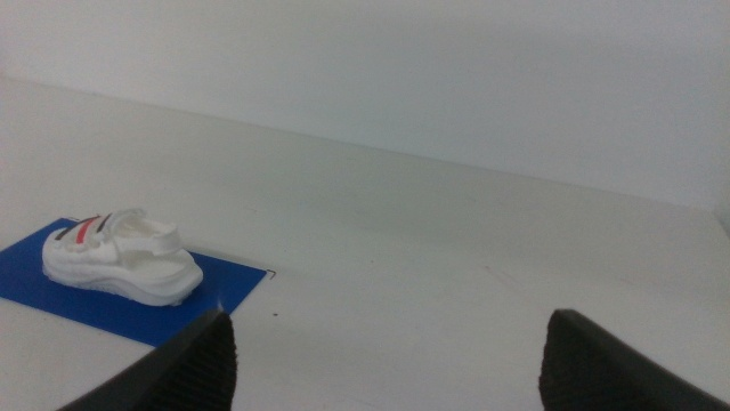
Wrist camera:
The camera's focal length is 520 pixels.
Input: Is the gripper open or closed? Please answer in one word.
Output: Open
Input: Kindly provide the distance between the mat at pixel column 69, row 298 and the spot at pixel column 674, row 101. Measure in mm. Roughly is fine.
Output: Between the mat at pixel column 69, row 298 and the spot at pixel column 674, row 101, the distance is 600 millimetres.
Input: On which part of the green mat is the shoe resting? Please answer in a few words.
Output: The mat is blue, not green.
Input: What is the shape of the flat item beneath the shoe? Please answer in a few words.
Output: It appears rectangular.
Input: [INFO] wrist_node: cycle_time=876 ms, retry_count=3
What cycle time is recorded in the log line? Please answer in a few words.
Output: 876 ms
